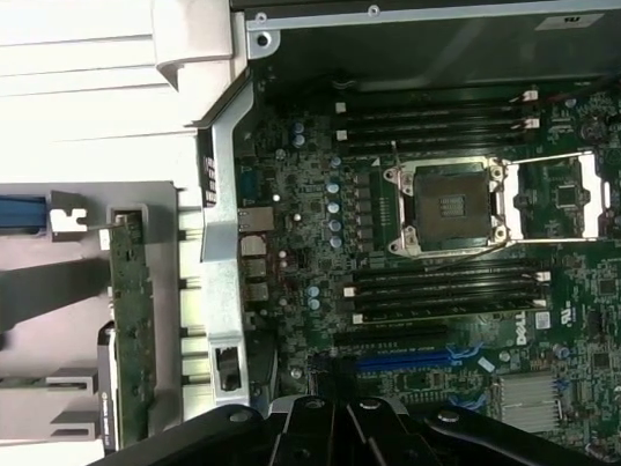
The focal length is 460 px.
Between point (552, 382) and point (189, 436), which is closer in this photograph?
point (189, 436)

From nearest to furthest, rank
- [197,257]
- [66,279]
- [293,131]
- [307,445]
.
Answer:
[307,445], [66,279], [293,131], [197,257]

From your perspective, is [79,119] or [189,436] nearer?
[189,436]

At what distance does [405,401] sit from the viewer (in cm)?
35.6

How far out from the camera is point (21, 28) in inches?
14.22

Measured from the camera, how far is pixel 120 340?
0.290 meters

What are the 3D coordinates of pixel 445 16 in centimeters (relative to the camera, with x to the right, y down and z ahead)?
(6.1, -9.8, 20.7)

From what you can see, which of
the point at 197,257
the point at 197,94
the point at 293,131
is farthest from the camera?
the point at 197,257

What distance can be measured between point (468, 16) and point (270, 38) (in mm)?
92

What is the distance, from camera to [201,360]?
0.373 meters

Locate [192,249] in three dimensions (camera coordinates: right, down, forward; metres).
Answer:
(-0.096, 0.013, 0.370)

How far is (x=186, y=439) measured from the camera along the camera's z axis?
0.090 metres

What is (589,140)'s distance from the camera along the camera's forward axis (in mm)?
349

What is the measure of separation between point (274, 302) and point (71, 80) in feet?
0.795

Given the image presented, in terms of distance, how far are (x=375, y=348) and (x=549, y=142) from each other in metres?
0.210

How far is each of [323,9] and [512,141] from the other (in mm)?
215

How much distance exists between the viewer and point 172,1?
0.198 m

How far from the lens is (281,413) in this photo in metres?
0.108

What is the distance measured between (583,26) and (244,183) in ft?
0.759

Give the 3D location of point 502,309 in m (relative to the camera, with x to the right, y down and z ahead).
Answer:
(0.145, 0.058, 0.343)

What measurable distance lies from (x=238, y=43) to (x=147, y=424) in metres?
0.271

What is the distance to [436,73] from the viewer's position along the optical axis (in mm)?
319

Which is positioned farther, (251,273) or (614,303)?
(614,303)
